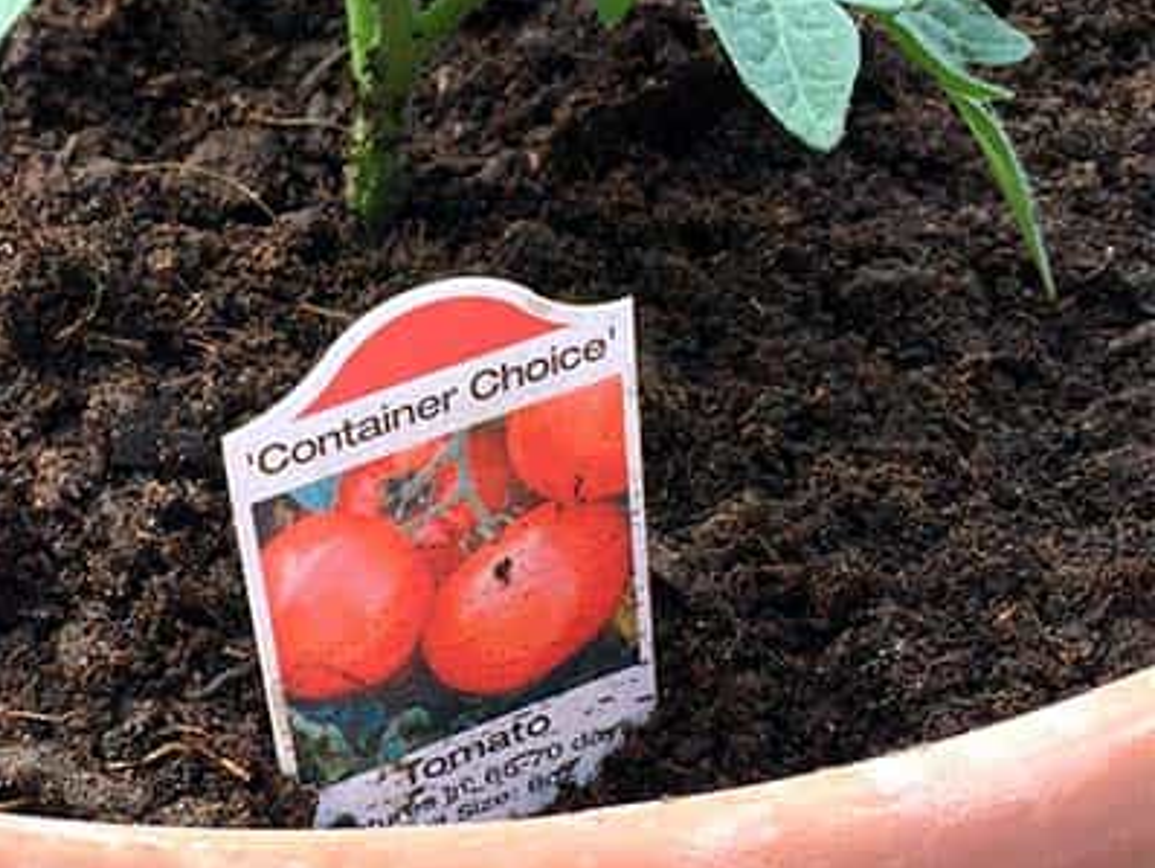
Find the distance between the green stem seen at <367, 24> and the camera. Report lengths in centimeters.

61.6cm

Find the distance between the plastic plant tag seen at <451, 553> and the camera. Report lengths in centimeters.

52.7cm

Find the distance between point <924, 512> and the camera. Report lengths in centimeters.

57.5cm

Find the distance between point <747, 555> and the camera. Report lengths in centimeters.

57.2cm

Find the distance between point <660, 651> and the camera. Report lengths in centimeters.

56.4cm

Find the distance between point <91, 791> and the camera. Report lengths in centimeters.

54.0cm

